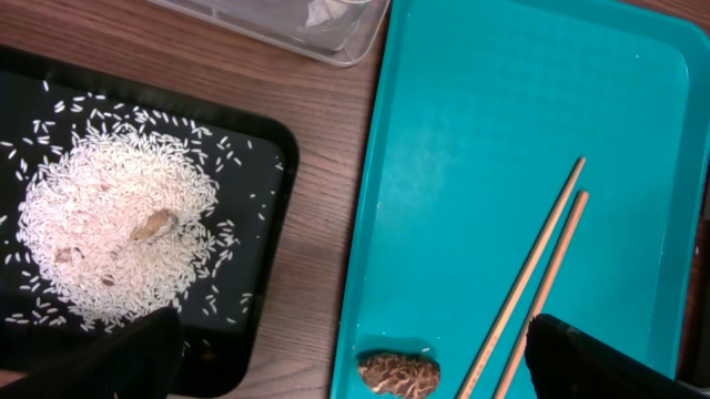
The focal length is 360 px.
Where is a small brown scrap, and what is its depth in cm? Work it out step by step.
Position in the image: (397, 375)
Edges: (359, 372), (440, 378)
Size in the image = √((440 - 359)² + (378 - 372)²) = 81 px
Actual size ≈ 6.2 cm
Distance from the camera = focal length · actual size / size in the image = 360 · 6.2 / 81 = 27.6 cm
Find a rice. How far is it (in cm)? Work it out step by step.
Position in the image: (127, 176)
Edges: (57, 149), (181, 293)
Size in the image = √((181 - 57)² + (293 - 149)²) = 190 px
Actual size ≈ 13.0 cm
Distance from the camera = focal length · actual size / size in the image = 360 · 13.0 / 190 = 24.6 cm
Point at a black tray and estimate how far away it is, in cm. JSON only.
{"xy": [33, 344], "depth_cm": 24.2}
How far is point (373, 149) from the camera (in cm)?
26.9
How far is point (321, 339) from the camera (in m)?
0.28
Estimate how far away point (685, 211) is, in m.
0.32
